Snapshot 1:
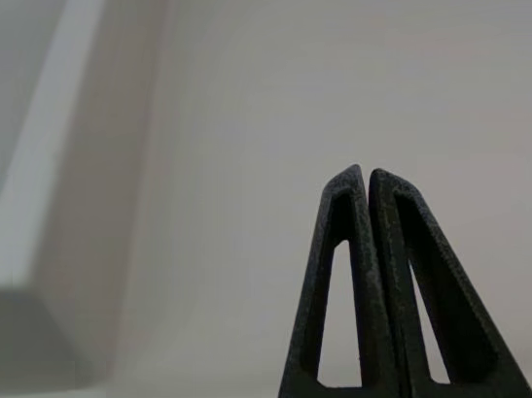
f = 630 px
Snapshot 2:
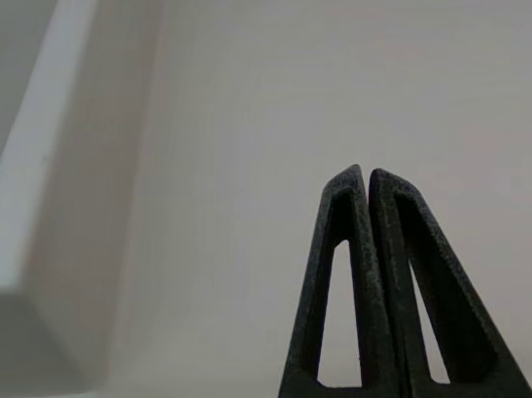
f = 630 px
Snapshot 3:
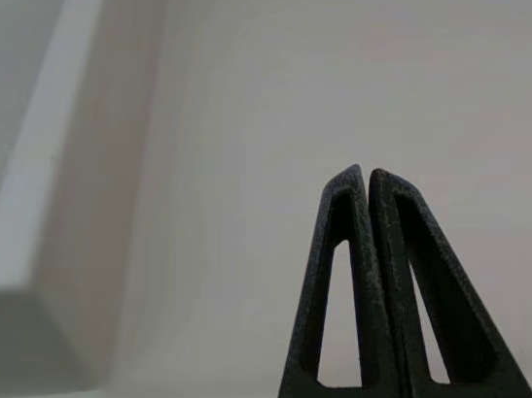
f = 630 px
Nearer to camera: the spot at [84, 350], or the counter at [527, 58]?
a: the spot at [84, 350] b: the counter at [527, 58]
a
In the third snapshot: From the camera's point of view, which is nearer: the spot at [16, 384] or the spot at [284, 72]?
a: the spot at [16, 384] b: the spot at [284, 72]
a
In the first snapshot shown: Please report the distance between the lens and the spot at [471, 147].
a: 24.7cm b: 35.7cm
a
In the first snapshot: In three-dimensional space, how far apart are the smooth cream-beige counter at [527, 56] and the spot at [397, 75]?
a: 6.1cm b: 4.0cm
a
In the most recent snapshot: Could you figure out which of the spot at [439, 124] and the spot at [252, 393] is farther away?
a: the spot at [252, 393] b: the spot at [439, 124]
b
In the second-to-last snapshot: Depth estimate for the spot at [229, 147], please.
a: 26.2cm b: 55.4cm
a
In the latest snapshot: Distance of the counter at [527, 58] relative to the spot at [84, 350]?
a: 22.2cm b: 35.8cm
a
